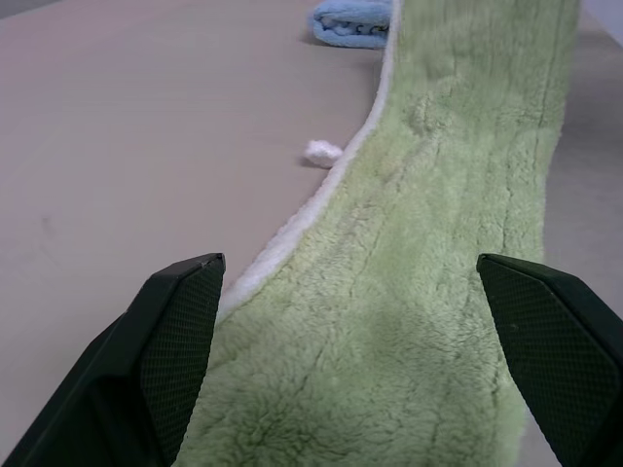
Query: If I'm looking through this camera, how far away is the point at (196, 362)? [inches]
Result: I'd say 3.2 inches.
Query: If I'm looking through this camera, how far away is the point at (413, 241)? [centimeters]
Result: It's 17.4 centimeters away.
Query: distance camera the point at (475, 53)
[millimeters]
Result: 234 millimeters or so.
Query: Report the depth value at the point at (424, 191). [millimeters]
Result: 197 millimeters from the camera.
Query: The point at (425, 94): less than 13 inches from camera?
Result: yes
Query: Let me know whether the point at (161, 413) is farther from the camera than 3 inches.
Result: no
